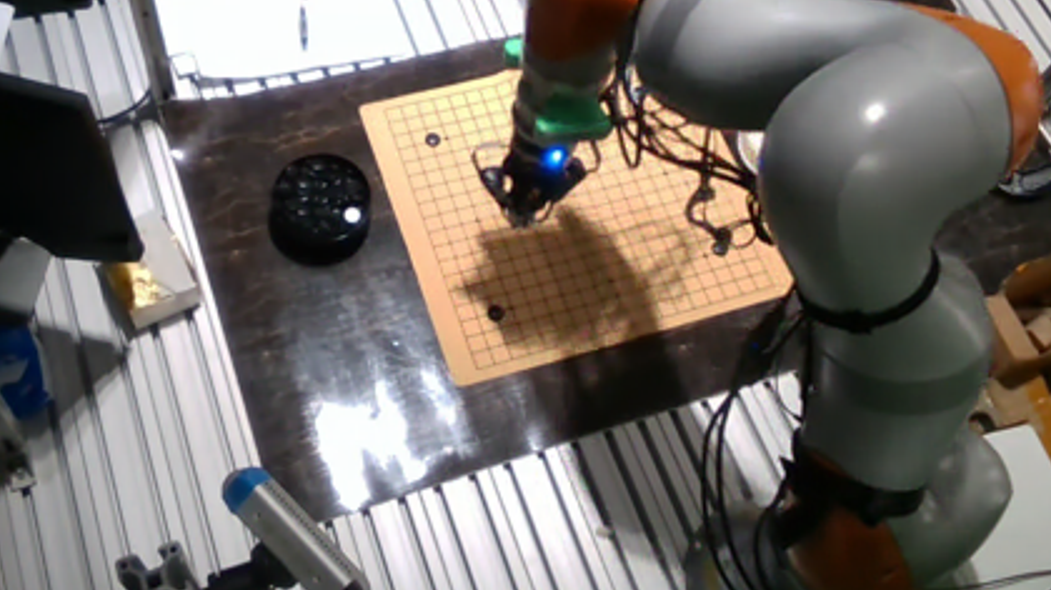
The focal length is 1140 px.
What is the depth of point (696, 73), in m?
0.91
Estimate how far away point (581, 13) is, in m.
1.07
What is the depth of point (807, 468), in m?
0.96
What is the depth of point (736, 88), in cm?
90.5
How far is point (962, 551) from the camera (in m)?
0.96
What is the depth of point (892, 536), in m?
0.93
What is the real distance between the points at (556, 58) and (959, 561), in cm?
59.0
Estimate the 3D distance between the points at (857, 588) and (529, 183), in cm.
58.0
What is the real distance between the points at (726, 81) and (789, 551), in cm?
40.9
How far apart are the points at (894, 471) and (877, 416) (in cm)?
5.0
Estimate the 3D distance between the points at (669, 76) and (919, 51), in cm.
21.9
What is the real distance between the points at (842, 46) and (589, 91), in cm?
35.5
